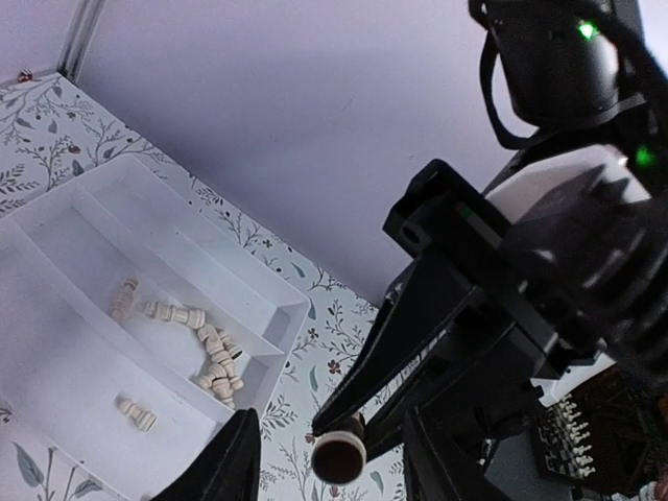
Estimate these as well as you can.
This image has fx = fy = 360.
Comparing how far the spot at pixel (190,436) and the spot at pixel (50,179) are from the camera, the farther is the spot at pixel (50,179).
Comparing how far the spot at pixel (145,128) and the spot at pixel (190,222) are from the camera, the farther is the spot at pixel (145,128).
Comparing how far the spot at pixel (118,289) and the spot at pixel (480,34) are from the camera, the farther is the spot at pixel (480,34).
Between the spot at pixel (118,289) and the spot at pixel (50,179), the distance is 152 millimeters.
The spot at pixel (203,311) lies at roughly 303 millimeters from the camera.
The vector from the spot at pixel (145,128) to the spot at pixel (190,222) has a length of 242 millimeters.
